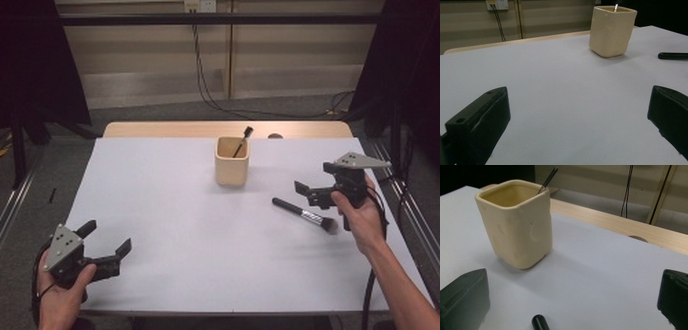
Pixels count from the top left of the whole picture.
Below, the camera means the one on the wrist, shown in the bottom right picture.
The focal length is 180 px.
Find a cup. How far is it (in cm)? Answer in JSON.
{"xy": [517, 222], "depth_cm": 22.2}
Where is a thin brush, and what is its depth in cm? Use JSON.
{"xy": [547, 180], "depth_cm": 23.4}
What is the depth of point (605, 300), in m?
0.237
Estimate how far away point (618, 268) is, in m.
0.280
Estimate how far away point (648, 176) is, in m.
1.203
